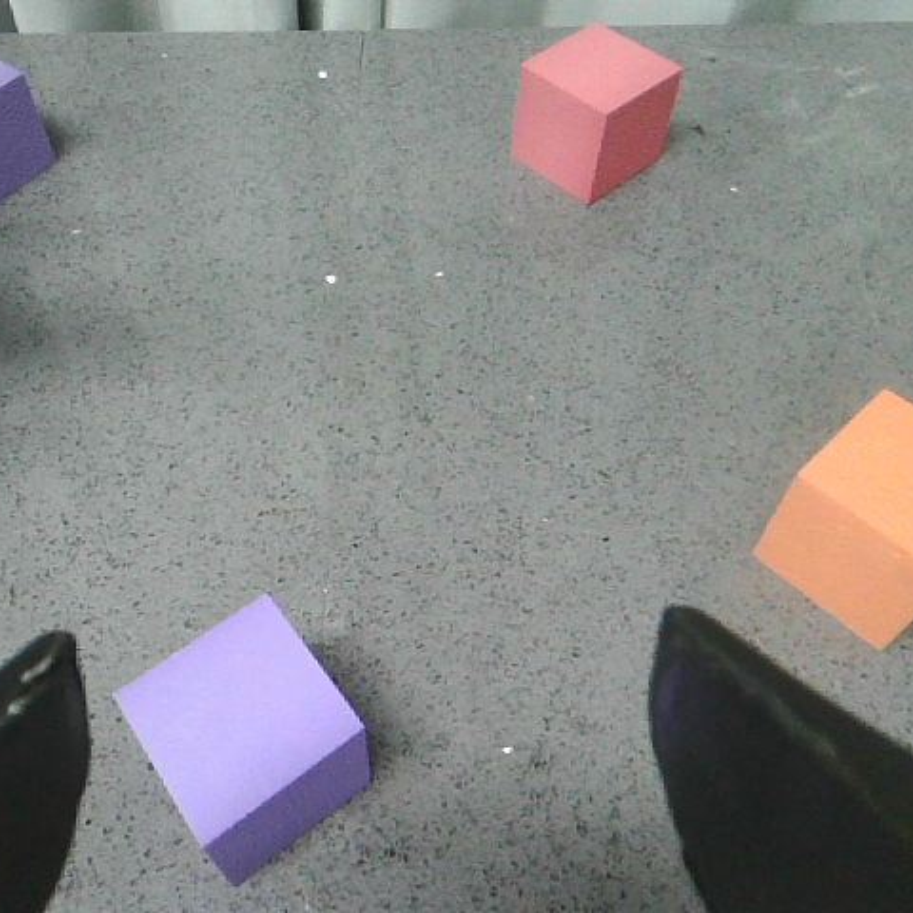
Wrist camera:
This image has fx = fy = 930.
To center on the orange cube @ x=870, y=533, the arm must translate right.
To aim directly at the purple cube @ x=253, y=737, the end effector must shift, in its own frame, down.
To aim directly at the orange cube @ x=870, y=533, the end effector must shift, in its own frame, down.
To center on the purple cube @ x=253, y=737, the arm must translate left.
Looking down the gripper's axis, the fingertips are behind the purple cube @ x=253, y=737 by 14.8 centimeters.
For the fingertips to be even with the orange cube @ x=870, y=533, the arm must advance 20.6 centimeters.
